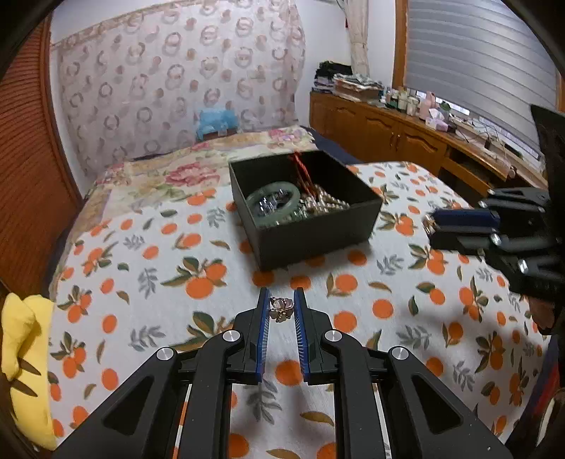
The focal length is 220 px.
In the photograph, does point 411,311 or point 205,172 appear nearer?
point 411,311

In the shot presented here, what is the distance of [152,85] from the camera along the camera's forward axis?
123.0 centimetres

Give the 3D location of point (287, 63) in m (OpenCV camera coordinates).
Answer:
(0.047, -1.666, 1.544)

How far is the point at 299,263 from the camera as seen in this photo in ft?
0.689

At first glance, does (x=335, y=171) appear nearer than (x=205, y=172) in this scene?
Yes

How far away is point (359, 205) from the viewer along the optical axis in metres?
0.185

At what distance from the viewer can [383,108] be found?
4.288 feet

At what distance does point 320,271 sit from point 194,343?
0.131 m

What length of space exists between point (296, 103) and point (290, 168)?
82.72 inches

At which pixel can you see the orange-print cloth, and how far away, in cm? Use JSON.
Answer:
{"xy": [353, 318], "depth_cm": 16.9}

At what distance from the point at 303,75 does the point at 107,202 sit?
2.058 metres

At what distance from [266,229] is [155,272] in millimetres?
131

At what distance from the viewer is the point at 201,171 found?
3.174ft

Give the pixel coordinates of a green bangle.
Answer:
[273,200]

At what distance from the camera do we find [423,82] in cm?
115.2

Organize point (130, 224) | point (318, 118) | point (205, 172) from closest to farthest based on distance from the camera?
point (130, 224) → point (205, 172) → point (318, 118)

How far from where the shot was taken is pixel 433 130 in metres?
0.963

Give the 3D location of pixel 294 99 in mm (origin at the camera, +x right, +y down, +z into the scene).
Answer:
(121, -1417, 1846)

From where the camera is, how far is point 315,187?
0.275 meters

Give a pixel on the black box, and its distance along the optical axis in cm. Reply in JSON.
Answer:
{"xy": [310, 226], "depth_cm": 17.8}
